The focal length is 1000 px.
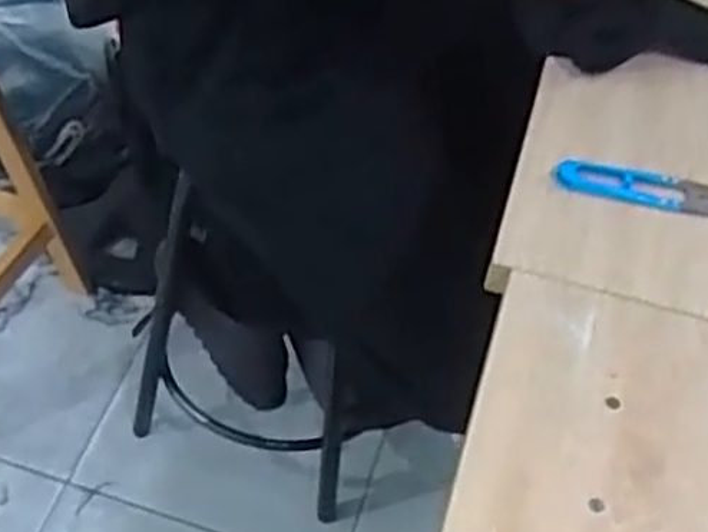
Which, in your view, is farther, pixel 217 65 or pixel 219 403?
pixel 219 403

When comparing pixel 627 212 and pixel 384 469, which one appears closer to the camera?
pixel 627 212

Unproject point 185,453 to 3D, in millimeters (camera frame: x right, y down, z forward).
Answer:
(-238, 265, 1384)

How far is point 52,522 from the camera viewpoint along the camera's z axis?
1.286 m

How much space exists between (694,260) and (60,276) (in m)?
1.157

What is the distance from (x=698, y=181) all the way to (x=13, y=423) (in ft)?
3.429

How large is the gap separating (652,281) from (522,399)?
12.7 cm

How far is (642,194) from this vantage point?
671 millimetres

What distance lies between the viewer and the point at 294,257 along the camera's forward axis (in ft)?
3.289

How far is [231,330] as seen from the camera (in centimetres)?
123.9

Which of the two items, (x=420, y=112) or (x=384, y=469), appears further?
(x=384, y=469)

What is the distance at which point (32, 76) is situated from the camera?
1.679 meters

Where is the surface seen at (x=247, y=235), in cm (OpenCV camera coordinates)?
(-10.9, -3.0, 101.1)

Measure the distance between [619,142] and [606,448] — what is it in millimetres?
236

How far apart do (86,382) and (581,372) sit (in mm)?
1006

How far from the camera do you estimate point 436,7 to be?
2.583 ft

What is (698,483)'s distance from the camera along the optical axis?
53.8 centimetres

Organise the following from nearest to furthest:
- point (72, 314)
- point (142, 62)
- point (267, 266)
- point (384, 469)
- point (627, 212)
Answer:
point (627, 212) → point (142, 62) → point (267, 266) → point (384, 469) → point (72, 314)

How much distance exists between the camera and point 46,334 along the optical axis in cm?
150.3

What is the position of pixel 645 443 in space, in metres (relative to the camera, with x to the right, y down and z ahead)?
(0.155, 0.096, 0.551)

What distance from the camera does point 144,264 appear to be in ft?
5.309

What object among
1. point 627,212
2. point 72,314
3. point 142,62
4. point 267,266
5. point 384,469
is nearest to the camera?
point 627,212

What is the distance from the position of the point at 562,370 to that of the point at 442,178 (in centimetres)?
34.9
